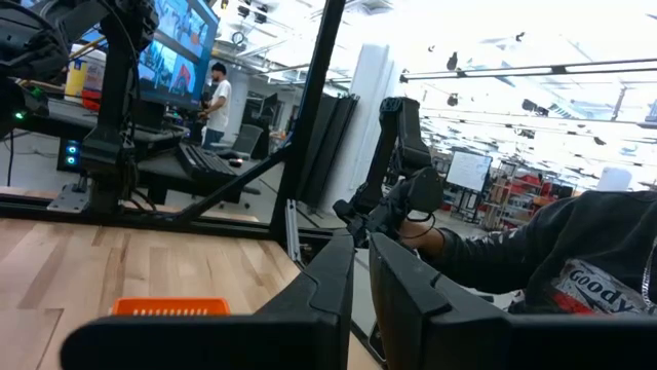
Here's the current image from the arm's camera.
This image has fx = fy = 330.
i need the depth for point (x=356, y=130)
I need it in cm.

297.9 centimetres

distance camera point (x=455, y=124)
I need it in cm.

432.3 centimetres

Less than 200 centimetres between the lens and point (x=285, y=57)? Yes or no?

no

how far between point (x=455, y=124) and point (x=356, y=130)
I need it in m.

1.958 metres

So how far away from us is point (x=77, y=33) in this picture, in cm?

39.7 centimetres

